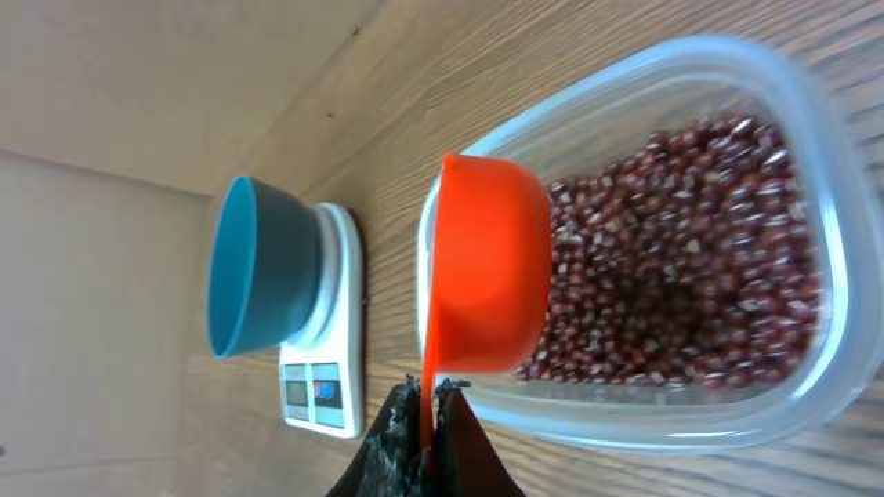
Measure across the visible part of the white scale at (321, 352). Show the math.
Actual size ≈ 21.1 cm
Edge pixels: (321, 205), (321, 432)
Size in pixels = 432 − 205 = 227 px
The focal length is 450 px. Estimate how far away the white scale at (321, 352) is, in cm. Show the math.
Depth = focal length × actual size / size in pixels = 450 × 21.1 / 227 = 41.8 cm
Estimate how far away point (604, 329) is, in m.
0.184
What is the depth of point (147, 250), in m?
1.045
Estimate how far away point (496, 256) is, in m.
0.101
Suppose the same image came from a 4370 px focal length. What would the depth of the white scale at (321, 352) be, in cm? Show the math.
Depth = focal length × actual size / size in pixels = 4370 × 21.1 / 227 = 406.2 cm
